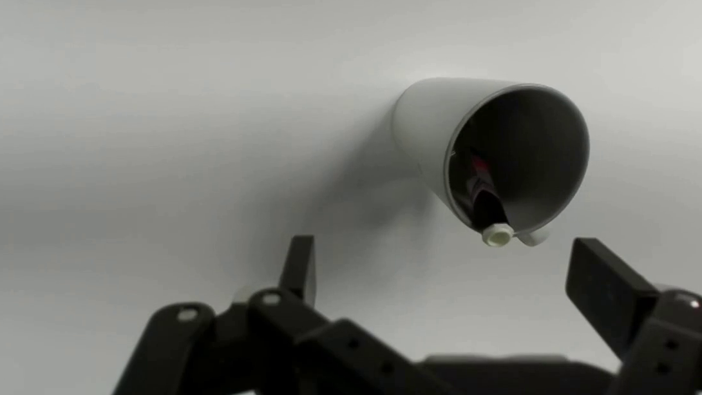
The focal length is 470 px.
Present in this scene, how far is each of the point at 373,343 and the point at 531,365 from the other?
3.2 centimetres

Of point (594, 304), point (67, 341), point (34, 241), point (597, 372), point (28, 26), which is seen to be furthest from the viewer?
point (67, 341)

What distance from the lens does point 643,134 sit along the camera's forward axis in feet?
1.345

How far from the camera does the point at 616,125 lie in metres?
0.403

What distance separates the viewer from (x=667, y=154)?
42.1cm

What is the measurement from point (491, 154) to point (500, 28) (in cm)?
9.8

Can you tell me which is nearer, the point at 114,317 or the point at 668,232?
the point at 114,317

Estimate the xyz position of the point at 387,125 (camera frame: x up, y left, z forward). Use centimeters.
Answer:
(5.6, -2.8, 36.7)

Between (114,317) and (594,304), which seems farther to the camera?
(114,317)

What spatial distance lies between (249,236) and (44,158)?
15.0 cm

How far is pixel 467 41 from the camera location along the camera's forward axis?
35.7 centimetres

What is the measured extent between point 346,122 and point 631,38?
0.241 metres

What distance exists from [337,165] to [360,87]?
62mm

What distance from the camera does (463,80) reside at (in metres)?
0.312

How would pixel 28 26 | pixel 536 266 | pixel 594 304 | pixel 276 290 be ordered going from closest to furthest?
1. pixel 276 290
2. pixel 594 304
3. pixel 28 26
4. pixel 536 266

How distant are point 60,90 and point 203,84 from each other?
0.091 metres

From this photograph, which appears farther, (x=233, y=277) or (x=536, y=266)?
(x=536, y=266)

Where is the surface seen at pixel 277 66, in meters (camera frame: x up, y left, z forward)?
(0.094, 0.052, 0.337)

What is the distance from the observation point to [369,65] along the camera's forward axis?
349mm

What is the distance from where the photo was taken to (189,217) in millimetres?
361

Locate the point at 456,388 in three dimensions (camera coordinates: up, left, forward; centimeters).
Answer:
(-3.5, -2.0, 8.8)

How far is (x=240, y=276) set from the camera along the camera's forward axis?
384 millimetres

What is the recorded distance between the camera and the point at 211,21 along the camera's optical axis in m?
0.320
